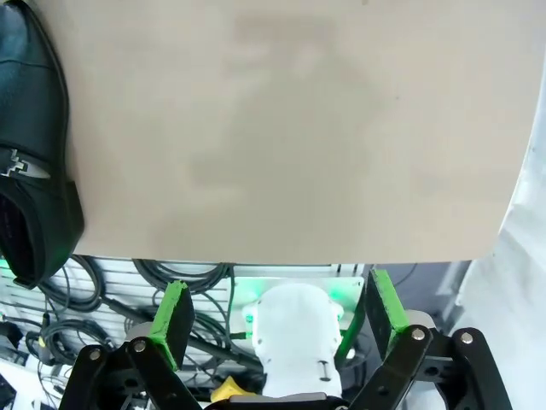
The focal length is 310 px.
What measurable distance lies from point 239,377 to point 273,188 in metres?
0.573

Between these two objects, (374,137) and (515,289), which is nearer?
(374,137)

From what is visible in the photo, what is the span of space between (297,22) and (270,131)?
3.76 inches

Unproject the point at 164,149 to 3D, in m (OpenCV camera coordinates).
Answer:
(-0.097, -0.056, 0.262)

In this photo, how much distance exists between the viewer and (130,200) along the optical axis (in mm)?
285

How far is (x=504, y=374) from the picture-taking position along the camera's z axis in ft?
3.480

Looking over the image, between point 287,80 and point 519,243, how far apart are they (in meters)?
1.414

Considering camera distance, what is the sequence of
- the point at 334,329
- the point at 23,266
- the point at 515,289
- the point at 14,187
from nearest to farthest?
the point at 14,187, the point at 23,266, the point at 334,329, the point at 515,289

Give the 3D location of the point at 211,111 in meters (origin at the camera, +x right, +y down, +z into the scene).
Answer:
(-0.052, -0.085, 0.247)

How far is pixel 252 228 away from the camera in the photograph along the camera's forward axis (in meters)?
0.304

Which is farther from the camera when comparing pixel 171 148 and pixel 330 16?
pixel 171 148

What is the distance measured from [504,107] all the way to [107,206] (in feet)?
1.391

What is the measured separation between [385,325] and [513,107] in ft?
0.965

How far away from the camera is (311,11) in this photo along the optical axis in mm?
207

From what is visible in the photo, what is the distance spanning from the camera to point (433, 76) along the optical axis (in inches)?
9.11

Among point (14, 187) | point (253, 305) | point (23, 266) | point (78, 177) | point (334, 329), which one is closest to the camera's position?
point (14, 187)

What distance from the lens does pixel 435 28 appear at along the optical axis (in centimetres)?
20.9

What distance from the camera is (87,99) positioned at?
23.3 centimetres

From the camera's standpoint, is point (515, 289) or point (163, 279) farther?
point (515, 289)

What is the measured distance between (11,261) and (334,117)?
327 millimetres

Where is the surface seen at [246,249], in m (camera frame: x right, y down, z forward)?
(-0.028, 0.038, 0.317)

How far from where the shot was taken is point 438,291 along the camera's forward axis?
1.618 metres

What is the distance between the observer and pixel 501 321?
45.45 inches
